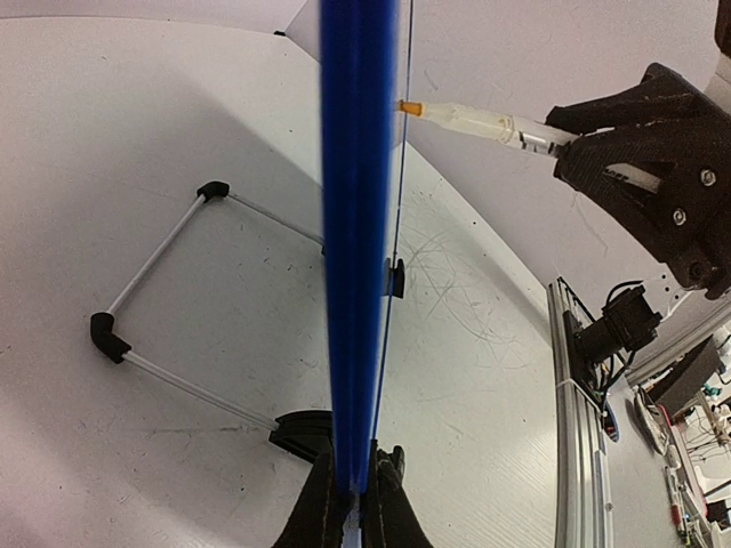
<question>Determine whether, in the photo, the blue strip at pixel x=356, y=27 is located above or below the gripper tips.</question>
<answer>Above</answer>
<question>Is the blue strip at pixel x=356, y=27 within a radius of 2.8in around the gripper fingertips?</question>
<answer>Nope</answer>
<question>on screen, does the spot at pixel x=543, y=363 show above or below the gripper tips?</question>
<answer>Above</answer>
